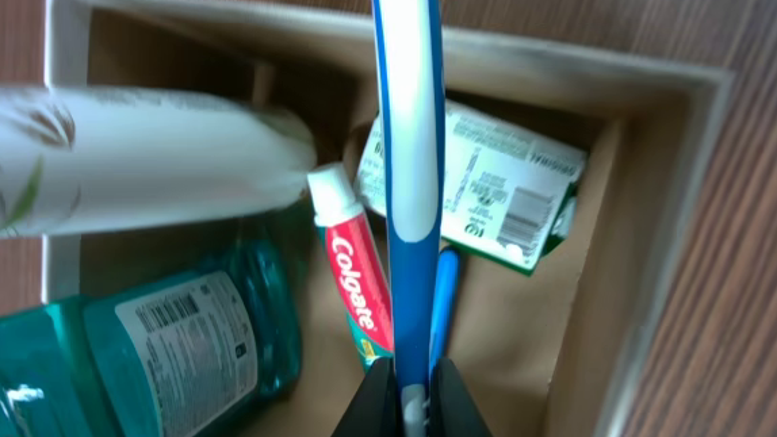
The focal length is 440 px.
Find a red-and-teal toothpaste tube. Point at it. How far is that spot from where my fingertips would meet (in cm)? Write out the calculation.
Where the fingertips would meet: at (412, 380), depth ≈ 9.5 cm
Red-and-teal toothpaste tube: at (340, 211), depth ≈ 18.6 cm
Ahead = object depth − fingertip depth = 18.6 − 9.5 = 9.1 cm
Right of the fingertips ≈ -3.1 cm
Down from the fingertips ≈ -3.9 cm
Total distance = √(ahead² + right² + down²) = √(9.1² + (-3.1)² + (-3.9)²) = 10.4 cm
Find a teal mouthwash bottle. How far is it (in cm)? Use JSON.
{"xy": [126, 372], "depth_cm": 14.5}
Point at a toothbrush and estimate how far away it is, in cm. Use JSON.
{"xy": [404, 11], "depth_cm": 5.9}
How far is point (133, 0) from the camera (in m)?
0.125
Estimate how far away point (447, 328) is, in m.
0.216
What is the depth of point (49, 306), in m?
0.138
